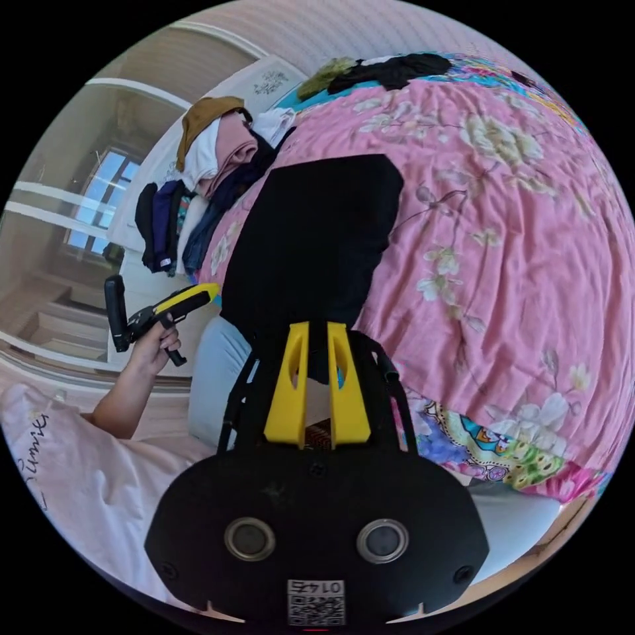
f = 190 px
hey which is further back, the spot at (384, 289) or the spot at (248, 170) the spot at (248, 170)
I need to know: is the spot at (206, 279) nearer the camera than the spot at (444, 215) is? no
Estimate, in the real 3D scene, the distance from the spot at (206, 279) to the spot at (371, 316). 33.8 in
Can you tell if the spot at (371, 316) is more than 7.5 in away from the camera? yes
Give the depth of the spot at (458, 350) relative to the camera. 8.9 in
In this picture, how far from the camera is the spot at (440, 434)? 10.8 in
Can you measure the spot at (440, 434) to the spot at (458, 350)? 7.4 in
